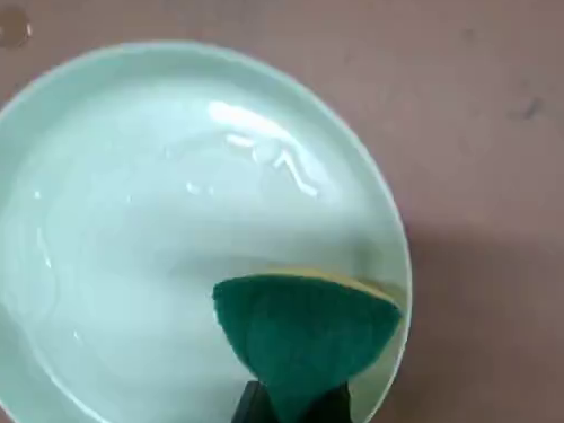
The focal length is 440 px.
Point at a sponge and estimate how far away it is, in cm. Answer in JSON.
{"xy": [305, 328], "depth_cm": 12.8}
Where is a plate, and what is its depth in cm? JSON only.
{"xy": [157, 170], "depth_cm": 17.8}
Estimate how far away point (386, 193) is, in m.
0.155
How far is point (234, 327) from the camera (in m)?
0.129
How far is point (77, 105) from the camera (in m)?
0.168
